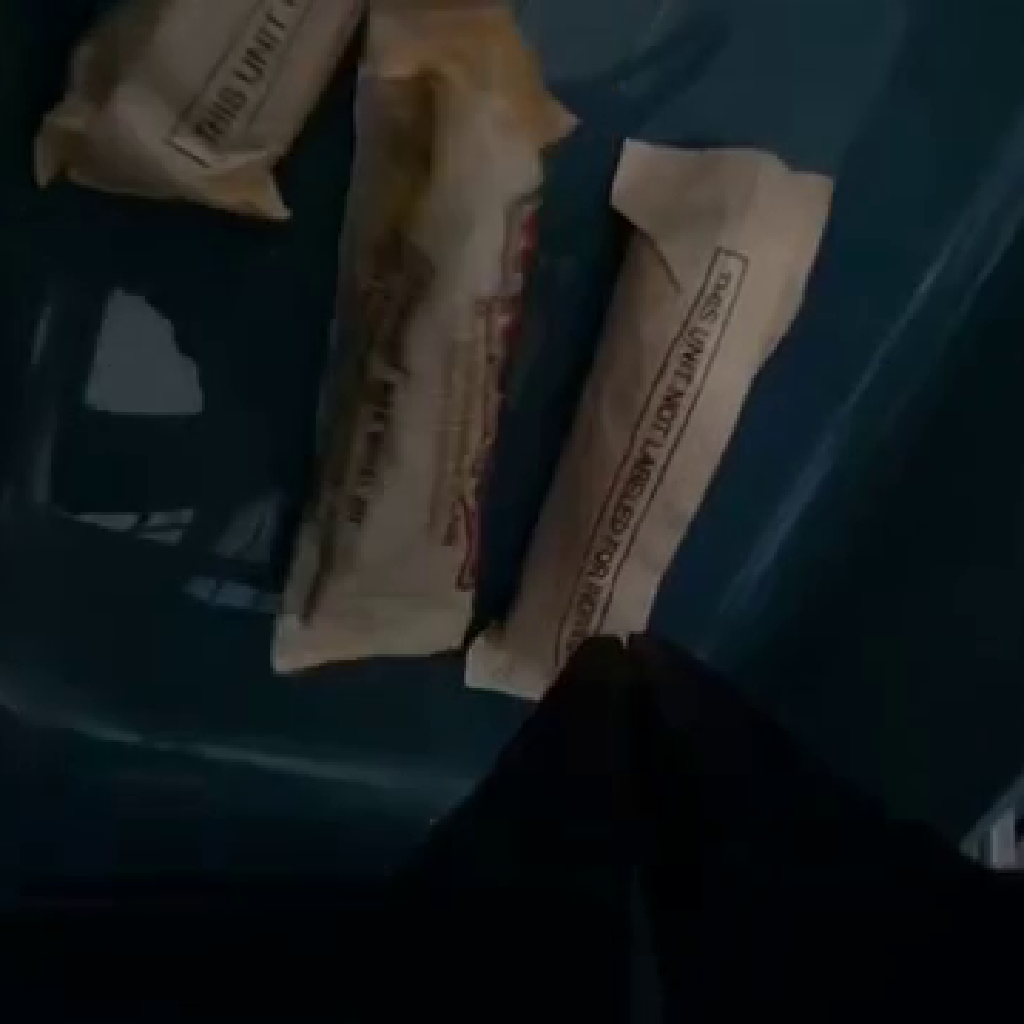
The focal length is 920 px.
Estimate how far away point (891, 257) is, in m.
0.126
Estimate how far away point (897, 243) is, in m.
0.125
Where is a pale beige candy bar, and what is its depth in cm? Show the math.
Pixel: (200, 72)
Opposite edges: (72, 72), (311, 109)
Apparent size = √((311 − 72)² + (109 − 72)²) = 242 px
True size ≈ 2.1 cm
Distance = focal length × true size / apparent size = 920 × 2.1 / 242 = 8.0 cm
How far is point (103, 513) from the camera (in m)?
0.114
